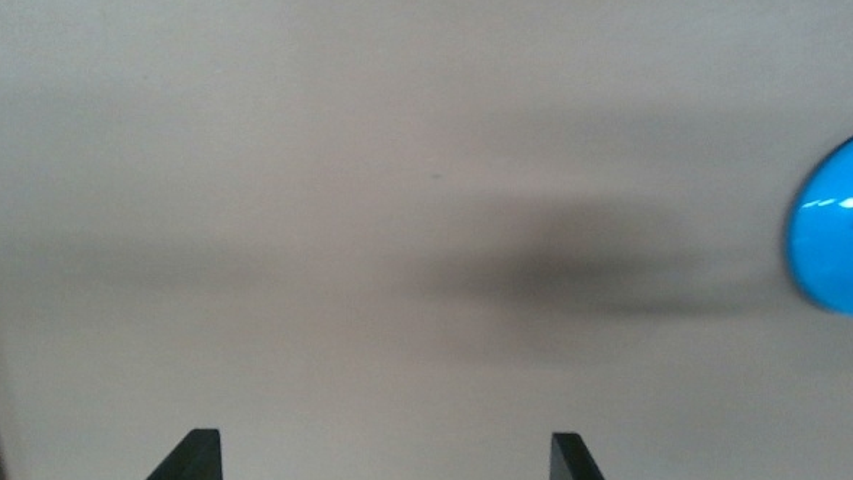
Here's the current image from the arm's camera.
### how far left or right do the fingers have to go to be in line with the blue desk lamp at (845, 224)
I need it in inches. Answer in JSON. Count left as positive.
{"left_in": -11.2}

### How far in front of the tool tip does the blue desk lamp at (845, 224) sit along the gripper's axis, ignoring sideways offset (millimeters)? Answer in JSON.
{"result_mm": 203}

